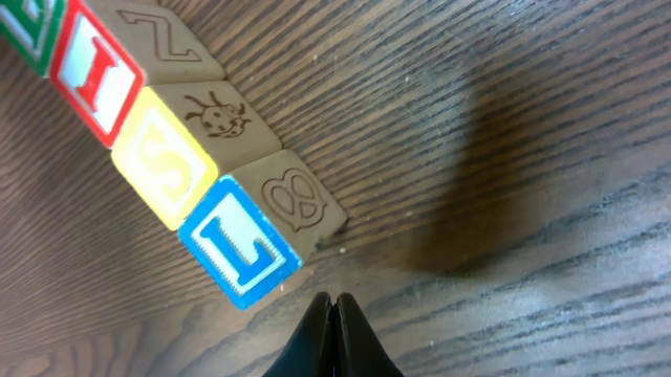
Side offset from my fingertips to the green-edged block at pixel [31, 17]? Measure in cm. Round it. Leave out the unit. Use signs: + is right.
-8
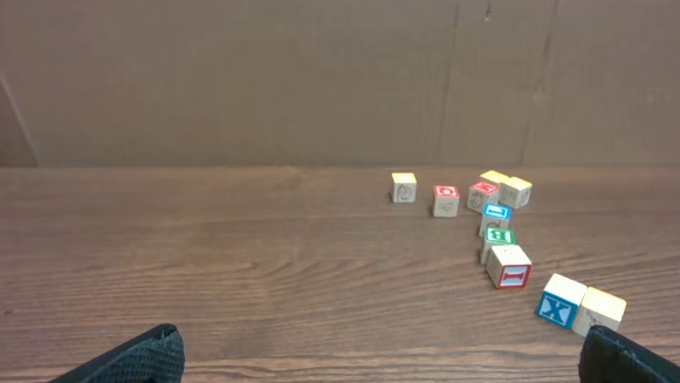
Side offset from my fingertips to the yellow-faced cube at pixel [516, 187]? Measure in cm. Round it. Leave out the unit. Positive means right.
18
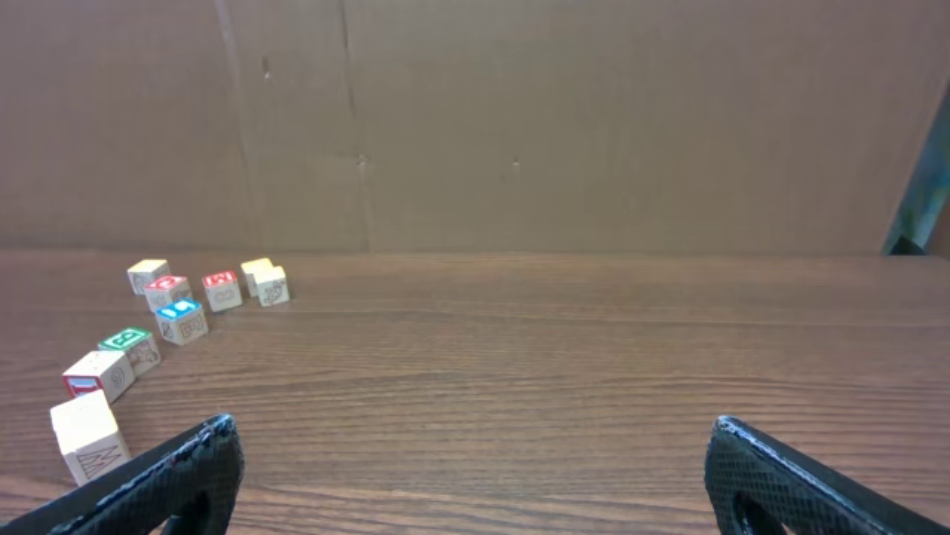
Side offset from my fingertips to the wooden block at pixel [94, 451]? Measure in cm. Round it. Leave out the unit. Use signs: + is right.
-24
